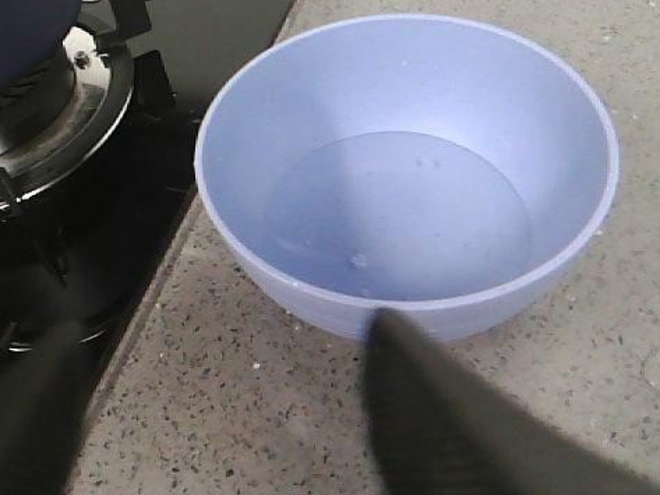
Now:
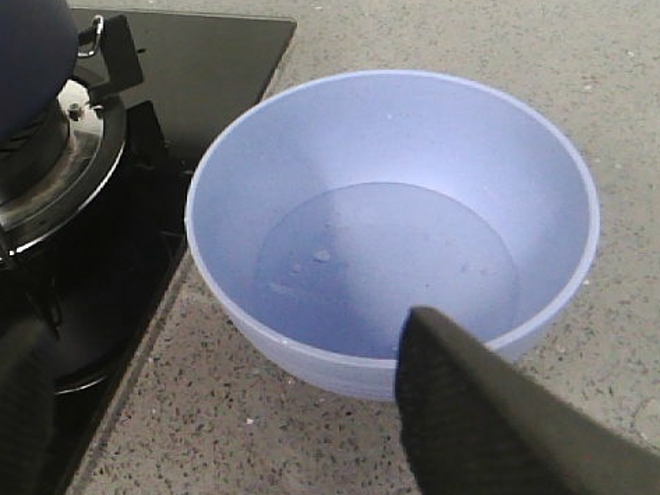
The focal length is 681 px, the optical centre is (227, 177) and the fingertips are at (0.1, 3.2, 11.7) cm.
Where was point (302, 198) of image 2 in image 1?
[312, 146]
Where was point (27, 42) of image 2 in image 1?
out of view
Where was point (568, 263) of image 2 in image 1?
[583, 212]
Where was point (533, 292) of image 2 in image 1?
[545, 240]
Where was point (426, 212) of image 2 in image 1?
[439, 161]
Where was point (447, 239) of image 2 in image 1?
[459, 188]
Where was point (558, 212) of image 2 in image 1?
[576, 161]
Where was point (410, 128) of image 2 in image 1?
[425, 76]
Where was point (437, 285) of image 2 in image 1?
[448, 233]
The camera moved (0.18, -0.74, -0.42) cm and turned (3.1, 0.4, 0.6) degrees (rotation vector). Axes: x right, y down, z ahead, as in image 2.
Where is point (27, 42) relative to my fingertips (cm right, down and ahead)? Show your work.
Same point in image 1: out of view, so can't triangulate
Depth by eye: about 31.5 cm
Right of the camera = (x - centre x) * depth / focal length = (27 - 227) * 31.5 / 681 = -9.3 cm
Down from the camera = (y - centre y) * depth / focal length = (42 - 177) * 31.5 / 681 = -6.2 cm
From the fingertips = (right, down, depth) - fingertips = (-9.3, -6.2, 31.5) - (0.1, 3.2, 11.7) = (-9.4, -9.4, 19.8) cm
Between the fingers? no
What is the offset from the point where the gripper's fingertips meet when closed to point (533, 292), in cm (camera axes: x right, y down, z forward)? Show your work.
Same point in image 1: (545, 240)
Lens distortion: small
With the camera's turn undone = (545, 240) rotated by (-3.1, -0.4, -0.6) degrees = (542, 274)
Parallax in y = 274 - 292 = -18 px
Pixels from centre = 274 - 177 = 97 px
Depth = (focal length * move down - pixels from centre * move ahead) / parallax = (681 * (-0.74) - 97 * (-0.42)) / (-18) = (-503.94 - (-40.74)) / (-18) = -463.2 / (-18) = 25.7 cm
Right of the camera: about 11.4 cm
Down from the camera: about 4.3 cm
From the fingertips = (right, down, depth) - fingertips = (11.4, 4.3, 25.7) - (0.1, 3.2, 11.7) = (11.3, 1.1, 14.0) cm
Between the fingers? no
